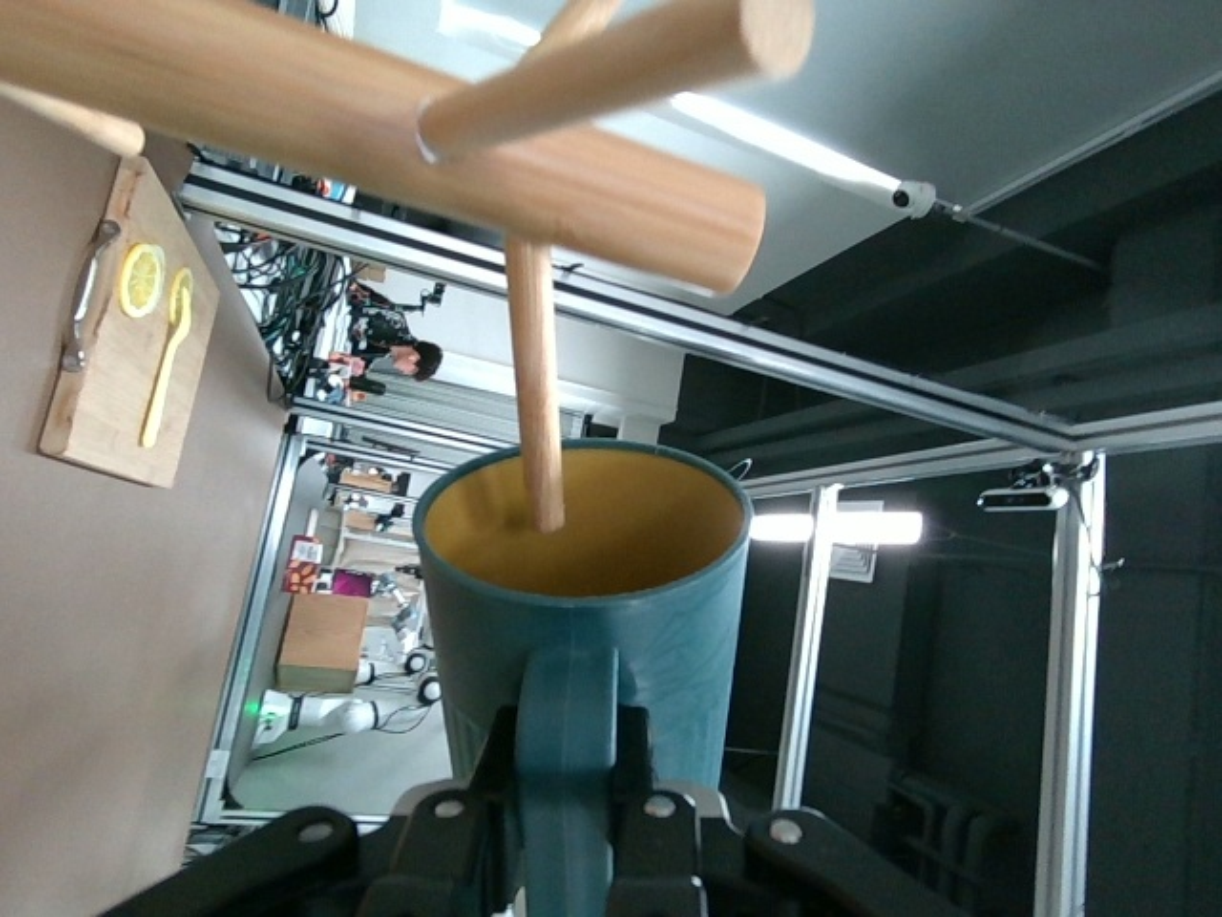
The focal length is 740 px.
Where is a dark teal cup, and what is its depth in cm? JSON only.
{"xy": [583, 619], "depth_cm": 14.1}
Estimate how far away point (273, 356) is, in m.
1.459
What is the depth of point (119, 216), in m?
0.559
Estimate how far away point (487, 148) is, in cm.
12.1
